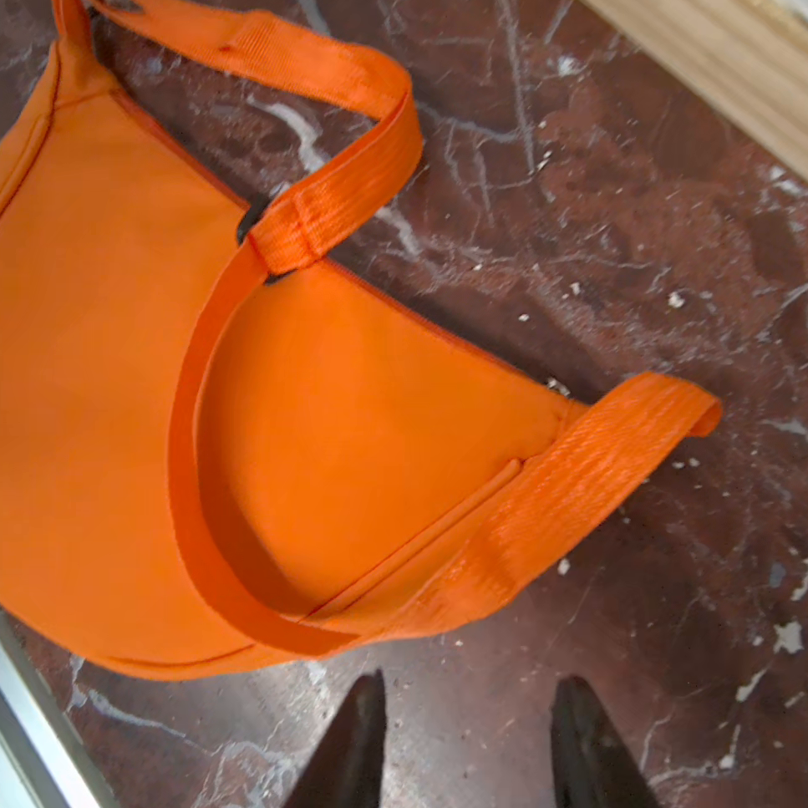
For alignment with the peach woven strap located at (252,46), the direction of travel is left.
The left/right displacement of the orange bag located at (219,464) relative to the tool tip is 3.6 inches left.
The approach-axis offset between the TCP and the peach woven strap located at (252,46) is 10.4 inches.
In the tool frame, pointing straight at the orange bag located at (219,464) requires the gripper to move down.
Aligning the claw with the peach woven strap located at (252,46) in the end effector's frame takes 4.4 inches left and 4.0 inches up.
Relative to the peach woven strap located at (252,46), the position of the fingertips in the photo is lower.
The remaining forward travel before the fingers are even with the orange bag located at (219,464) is 4.3 inches.
